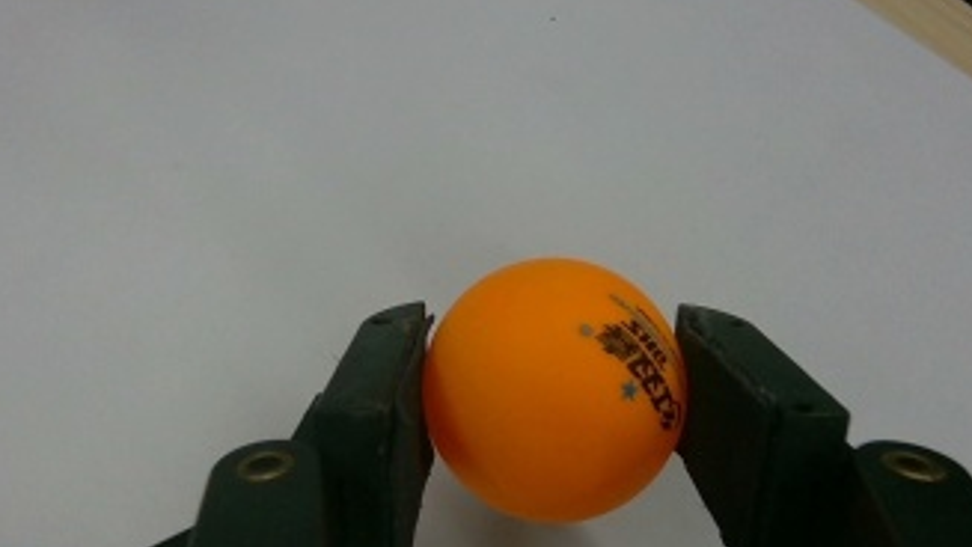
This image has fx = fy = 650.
Q: With the gripper opened to 0.88 inches, will the orange ball fit between the fingers? Return a boolean.
A: false
